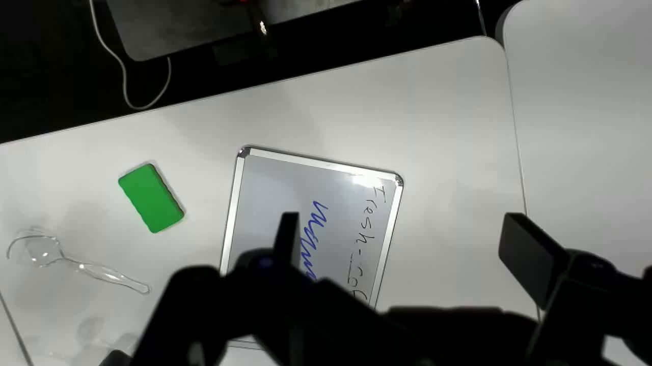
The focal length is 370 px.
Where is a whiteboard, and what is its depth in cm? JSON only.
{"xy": [343, 196], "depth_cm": 63.8}
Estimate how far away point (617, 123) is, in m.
0.662
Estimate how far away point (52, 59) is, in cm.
132.1
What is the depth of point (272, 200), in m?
0.627
